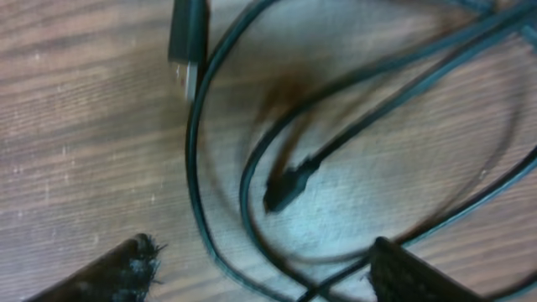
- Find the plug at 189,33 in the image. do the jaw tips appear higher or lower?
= Lower.
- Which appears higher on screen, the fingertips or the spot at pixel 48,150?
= The spot at pixel 48,150.
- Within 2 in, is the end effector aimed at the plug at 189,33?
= No.
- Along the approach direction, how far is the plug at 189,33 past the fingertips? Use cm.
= 3.8
